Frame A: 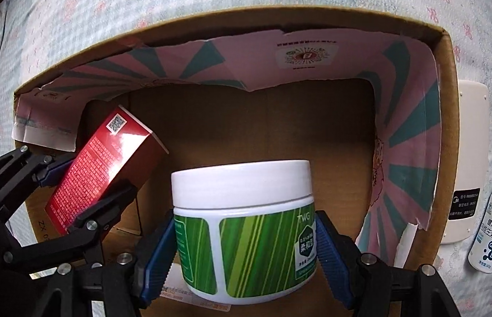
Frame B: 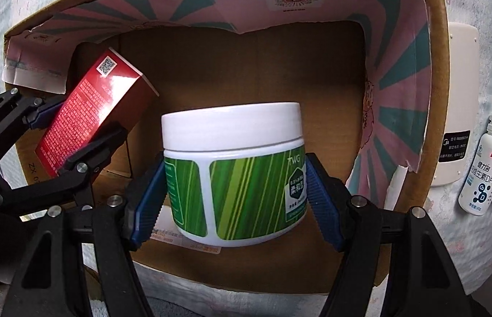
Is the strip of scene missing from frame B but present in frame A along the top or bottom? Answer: top
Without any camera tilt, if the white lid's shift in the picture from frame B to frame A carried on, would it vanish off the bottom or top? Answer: bottom
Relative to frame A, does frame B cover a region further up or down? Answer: down
